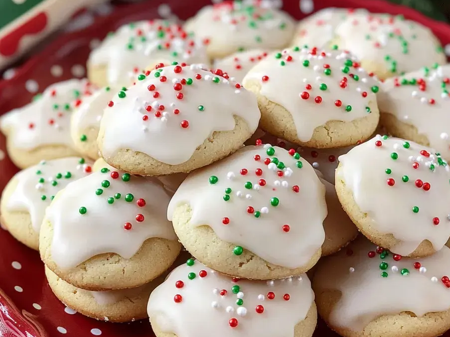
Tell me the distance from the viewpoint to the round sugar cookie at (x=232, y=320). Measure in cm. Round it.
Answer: about 32 cm
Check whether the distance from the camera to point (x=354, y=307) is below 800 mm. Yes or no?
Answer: yes
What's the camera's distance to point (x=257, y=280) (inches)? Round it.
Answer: about 13 in
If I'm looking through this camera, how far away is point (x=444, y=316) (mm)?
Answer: about 338 mm
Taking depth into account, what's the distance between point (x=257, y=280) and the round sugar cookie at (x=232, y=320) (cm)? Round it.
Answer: about 2 cm
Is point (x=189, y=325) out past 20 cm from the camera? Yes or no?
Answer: yes
